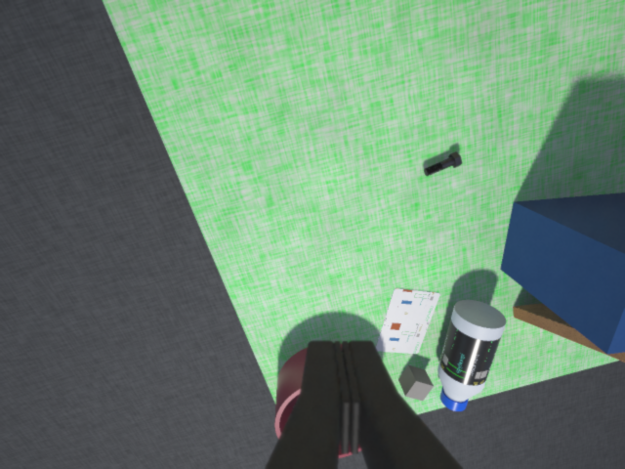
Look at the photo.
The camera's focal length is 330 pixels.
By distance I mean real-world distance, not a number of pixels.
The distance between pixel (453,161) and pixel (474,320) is 163 mm.
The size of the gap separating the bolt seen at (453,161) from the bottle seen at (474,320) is 150 mm.
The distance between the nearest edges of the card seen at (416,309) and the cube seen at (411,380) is 18 mm.
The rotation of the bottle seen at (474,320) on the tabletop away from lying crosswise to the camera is 86 deg.
